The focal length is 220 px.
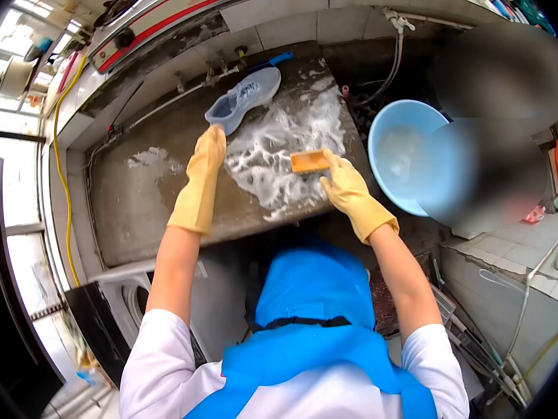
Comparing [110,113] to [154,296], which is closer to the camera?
[154,296]

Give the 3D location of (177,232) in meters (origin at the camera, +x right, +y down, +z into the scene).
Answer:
(-0.176, 0.041, 0.344)

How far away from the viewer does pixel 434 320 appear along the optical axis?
229 mm

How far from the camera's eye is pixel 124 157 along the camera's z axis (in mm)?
715

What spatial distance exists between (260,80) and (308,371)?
69.9 centimetres

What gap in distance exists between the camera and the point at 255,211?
64.7 cm

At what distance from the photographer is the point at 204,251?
0.80 meters

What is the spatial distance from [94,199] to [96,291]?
1.476ft

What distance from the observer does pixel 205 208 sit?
0.38 meters

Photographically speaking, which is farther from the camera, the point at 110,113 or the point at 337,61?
the point at 337,61

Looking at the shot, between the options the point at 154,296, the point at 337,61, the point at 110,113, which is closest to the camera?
the point at 154,296

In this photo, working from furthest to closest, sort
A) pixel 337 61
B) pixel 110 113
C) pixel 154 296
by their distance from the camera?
pixel 337 61 → pixel 110 113 → pixel 154 296

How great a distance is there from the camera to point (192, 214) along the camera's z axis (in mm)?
360

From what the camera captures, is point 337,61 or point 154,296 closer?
point 154,296

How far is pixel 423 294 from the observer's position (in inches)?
10.26

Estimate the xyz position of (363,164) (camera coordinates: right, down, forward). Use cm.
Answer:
(25.9, -13.5, 61.2)

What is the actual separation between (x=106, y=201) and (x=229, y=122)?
69.9 cm

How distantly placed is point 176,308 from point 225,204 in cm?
42.6

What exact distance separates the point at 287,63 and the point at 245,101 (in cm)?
24.5

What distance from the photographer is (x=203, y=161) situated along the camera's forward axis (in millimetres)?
400

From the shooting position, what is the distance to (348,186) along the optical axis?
0.45m

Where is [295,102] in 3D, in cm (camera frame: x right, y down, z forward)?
(5.4, -34.2, 63.2)

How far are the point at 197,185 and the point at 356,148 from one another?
1.564 ft
